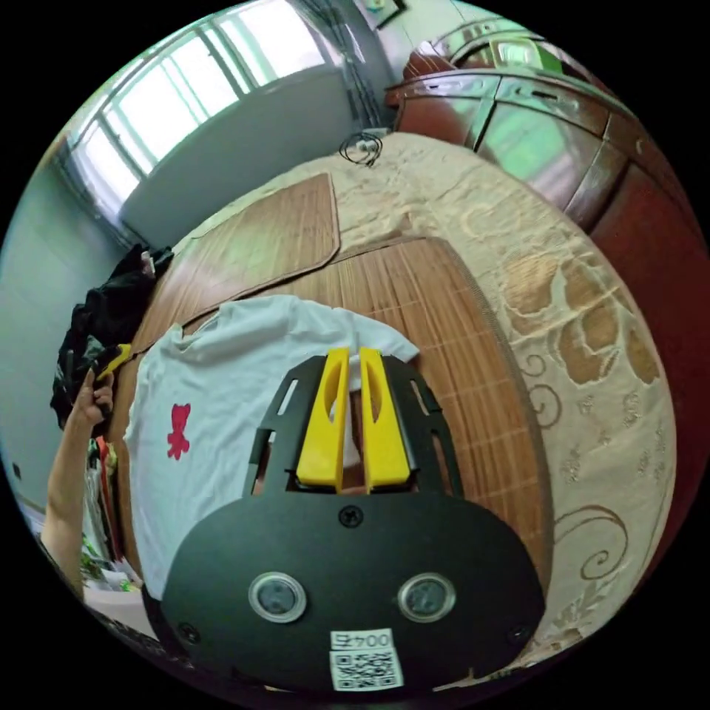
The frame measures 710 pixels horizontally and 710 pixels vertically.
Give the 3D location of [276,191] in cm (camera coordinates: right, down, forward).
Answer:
(-38.7, -81.4, 75.9)

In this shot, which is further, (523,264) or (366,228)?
(366,228)

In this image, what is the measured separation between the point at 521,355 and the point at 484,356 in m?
0.054

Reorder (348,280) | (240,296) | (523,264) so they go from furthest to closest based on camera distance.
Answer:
(240,296) > (348,280) > (523,264)

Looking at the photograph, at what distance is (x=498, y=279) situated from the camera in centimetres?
26.8

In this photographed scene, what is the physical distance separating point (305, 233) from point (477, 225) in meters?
0.412

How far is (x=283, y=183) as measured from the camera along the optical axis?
0.791m

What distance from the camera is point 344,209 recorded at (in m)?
0.487

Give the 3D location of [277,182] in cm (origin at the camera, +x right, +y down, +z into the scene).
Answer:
(-42.8, -96.9, 82.9)

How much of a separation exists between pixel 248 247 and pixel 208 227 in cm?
73.9

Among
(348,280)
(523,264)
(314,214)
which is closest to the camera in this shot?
(523,264)

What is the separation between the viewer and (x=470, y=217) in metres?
0.316

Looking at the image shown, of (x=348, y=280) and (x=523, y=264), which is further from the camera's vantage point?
(x=348, y=280)

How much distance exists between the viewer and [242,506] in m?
0.045

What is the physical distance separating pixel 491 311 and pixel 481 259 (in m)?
0.105

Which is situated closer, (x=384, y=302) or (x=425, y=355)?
(x=425, y=355)

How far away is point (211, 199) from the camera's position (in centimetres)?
129.0

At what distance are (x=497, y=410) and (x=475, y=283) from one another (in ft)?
0.657

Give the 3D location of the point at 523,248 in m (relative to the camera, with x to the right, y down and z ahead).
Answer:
(0.273, -0.183, 0.242)

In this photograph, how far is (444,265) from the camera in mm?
319

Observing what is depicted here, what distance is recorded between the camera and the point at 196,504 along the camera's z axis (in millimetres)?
256

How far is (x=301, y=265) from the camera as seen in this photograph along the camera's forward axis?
42.2 centimetres

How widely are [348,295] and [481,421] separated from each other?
28.2 cm
